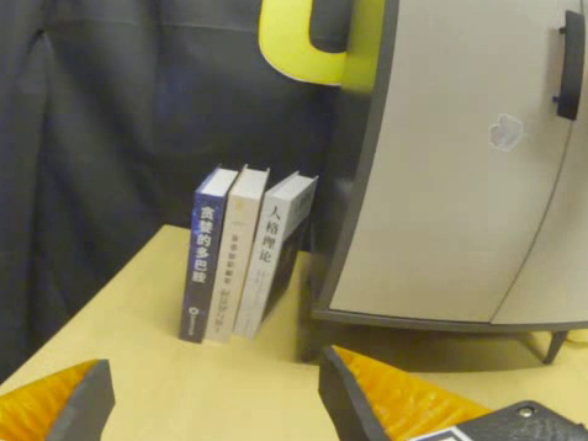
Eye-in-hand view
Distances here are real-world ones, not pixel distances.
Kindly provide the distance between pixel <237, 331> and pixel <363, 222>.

The real-world distance between pixel <237, 331> and pixel <363, 222> is approximately 323 mm.

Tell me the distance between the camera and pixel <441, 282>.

Pixel <441, 282> lies at roughly 532 mm from the camera.

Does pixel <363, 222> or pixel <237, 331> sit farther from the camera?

From the camera's viewpoint, the farther of pixel <363, 222> and pixel <237, 331> is pixel <237, 331>.

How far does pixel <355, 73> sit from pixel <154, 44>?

The real-world distance between pixel <154, 44> and pixel <355, 73> is approximately 555 mm.

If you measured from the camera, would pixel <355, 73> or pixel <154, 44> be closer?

In the depth comparison of pixel <355, 73> and pixel <154, 44>, the closer one is pixel <355, 73>.

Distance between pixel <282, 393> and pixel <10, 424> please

A straight line from pixel <282, 393> to pixel <10, 424> would be 520 mm long.

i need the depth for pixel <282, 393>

The depth at pixel <282, 393> is 548 mm.

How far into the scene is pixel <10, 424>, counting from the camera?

Relative to the camera, pixel <10, 424> sits at a depth of 84 mm.

